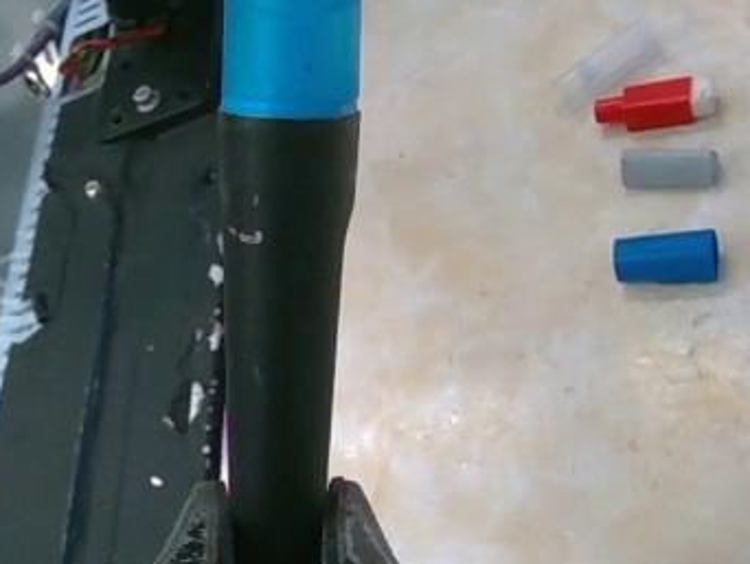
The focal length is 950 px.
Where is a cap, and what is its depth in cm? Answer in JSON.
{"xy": [663, 257], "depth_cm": 30.2}
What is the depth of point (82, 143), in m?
0.495
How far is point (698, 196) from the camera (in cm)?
32.0
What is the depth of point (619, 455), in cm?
29.3
